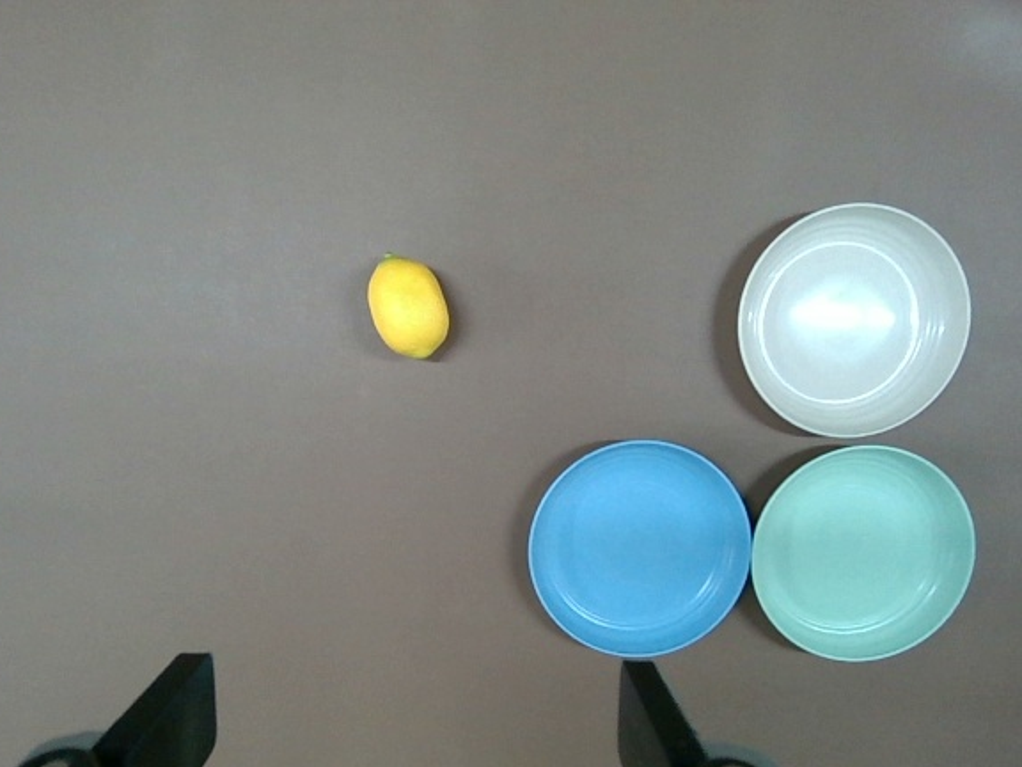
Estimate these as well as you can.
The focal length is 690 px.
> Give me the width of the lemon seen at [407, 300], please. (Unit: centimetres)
It's about 6.0 centimetres across.
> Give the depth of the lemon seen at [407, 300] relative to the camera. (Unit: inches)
Looks like 21.4 inches.
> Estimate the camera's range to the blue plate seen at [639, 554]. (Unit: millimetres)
Around 628 millimetres.
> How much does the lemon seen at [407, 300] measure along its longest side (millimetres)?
Probably 87 millimetres.
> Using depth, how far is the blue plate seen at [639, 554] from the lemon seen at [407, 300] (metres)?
It's about 0.310 metres.
